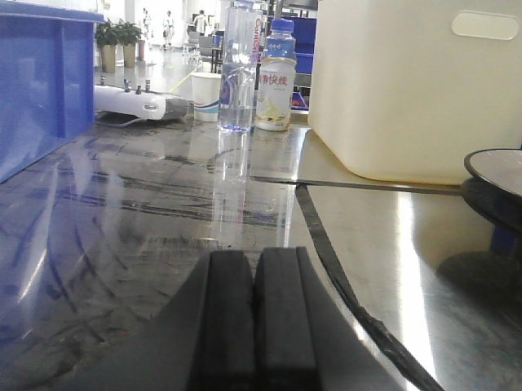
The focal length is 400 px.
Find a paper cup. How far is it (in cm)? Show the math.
Position in the image: (205, 97)
Edges: (205, 72), (205, 120)
Size in pixels = 120 - 72 = 48 px
Actual size ≈ 8.7 cm
Depth = focal length * actual size / size in pixels = 400 * 8.7 / 48 = 72.5 cm
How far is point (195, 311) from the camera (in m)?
0.083
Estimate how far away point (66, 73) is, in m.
0.480
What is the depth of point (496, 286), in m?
0.297
